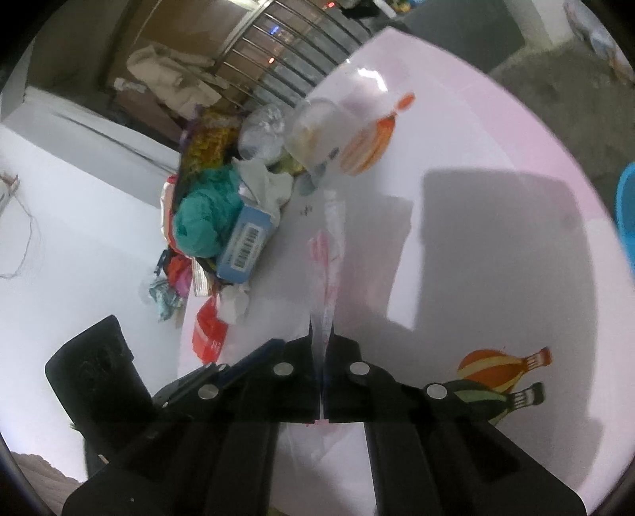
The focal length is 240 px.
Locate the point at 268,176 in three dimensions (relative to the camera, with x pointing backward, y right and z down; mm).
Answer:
(-255, -63, -94)

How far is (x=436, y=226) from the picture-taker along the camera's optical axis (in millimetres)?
115

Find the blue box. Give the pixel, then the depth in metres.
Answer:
(248, 241), 0.206 metres

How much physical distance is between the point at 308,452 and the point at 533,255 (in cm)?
15.7

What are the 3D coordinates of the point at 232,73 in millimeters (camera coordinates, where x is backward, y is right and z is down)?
(-1601, -837, -1700)

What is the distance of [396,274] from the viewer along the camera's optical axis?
0.124 m

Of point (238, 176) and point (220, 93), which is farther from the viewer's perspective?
point (220, 93)

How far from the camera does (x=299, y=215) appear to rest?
231 mm

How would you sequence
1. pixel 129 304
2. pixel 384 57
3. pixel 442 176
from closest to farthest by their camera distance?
1. pixel 442 176
2. pixel 384 57
3. pixel 129 304

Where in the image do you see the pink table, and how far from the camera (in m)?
[495,222], 0.090 m

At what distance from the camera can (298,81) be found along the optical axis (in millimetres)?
1795

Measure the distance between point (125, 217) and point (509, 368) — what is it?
5.469 ft

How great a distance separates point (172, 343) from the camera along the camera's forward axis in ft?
4.505

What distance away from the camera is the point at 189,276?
1271mm

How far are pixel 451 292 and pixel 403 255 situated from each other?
0.036 m

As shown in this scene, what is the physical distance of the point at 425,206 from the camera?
0.408 feet

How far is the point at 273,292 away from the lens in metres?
0.213

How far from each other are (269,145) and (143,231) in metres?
1.436

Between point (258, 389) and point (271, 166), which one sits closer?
point (258, 389)
